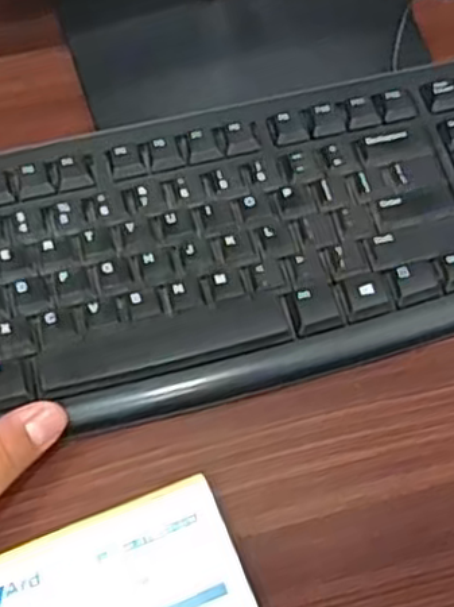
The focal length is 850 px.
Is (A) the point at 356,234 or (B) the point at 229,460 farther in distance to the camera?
(A) the point at 356,234

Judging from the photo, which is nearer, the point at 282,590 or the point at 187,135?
the point at 282,590

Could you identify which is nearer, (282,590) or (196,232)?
(282,590)

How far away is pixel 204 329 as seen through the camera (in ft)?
1.239

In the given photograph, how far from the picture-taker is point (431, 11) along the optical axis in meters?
0.497

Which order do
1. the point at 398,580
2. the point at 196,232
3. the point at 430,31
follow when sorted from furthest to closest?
the point at 430,31
the point at 196,232
the point at 398,580

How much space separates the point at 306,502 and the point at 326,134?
18.6 centimetres

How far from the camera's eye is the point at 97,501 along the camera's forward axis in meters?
0.358

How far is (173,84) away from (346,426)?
8.59 inches

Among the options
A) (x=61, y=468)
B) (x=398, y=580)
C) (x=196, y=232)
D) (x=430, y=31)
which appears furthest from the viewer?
(x=430, y=31)

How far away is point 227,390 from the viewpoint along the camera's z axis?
0.369 m

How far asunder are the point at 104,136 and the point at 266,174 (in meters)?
0.083

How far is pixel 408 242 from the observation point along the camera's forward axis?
39.2 centimetres

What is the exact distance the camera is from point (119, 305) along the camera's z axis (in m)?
0.385

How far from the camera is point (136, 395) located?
368mm

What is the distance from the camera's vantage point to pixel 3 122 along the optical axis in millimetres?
475

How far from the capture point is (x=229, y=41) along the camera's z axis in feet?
1.589

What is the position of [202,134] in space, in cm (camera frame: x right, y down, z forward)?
(-1.1, -8.4, 43.2)

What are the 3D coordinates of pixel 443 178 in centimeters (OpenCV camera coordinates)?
(10.6, -6.1, 41.0)

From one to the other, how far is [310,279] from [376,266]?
31 millimetres

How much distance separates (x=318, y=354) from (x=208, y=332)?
0.050 meters

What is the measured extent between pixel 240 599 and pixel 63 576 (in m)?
0.070

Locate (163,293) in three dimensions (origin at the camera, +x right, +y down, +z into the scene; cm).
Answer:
(-2.8, -0.4, 38.7)
